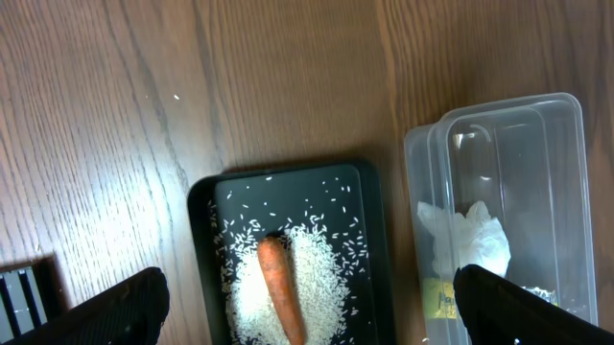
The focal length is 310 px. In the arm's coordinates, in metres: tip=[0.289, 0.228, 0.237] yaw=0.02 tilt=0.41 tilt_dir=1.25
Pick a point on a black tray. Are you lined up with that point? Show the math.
Black tray: pixel (295, 186)
Spot straight below the gripper: (275, 187)
Gap right in the image ~ 0.021 m
Gap up in the image ~ 0.002 m
Image right, in the arm's axes = (cos(yaw), sin(yaw)) = (cos(0.02), sin(0.02)) = (1.000, 0.020)
Image up, in the arm's axes = (-sin(yaw), cos(yaw)) = (-0.020, 1.000)
Move = gap right * image right + gap up * image up = 0.021 * (1.000, 0.020) + 0.002 * (-0.020, 1.000) = (0.021, 0.002) m
Goal = tip + move = (0.289, 0.228) + (0.021, 0.002) = (0.310, 0.230) m
Distance to move = sqrt(0.021**2 + 0.002**2) = 0.021 m
Lined up (within 0.02 m)? 0.021 >= 0.02, so no
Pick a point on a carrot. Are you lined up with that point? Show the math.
Carrot: pixel (271, 258)
Spot straight below the gripper: (275, 187)
Gap right in the image ~ -0.005 m
Gap up in the image ~ -0.070 m
Image right, in the arm's axes = (cos(yaw), sin(yaw)) = (cos(0.02), sin(0.02)) = (1.000, 0.020)
Image up, in the arm's axes = (-sin(yaw), cos(yaw)) = (-0.020, 1.000)
Move = gap right * image right + gap up * image up = -0.005 * (1.000, 0.020) + (-0.070) * (-0.020, 1.000) = (-0.004, -0.070) m
Goal = tip + move = (0.289, 0.228) + (-0.004, -0.070) = (0.285, 0.158) m
Distance to move = sqrt((-0.004)**2 + (-0.070)**2) = 0.070 m
Lined up (within 0.02 m)? 0.070 >= 0.02, so no
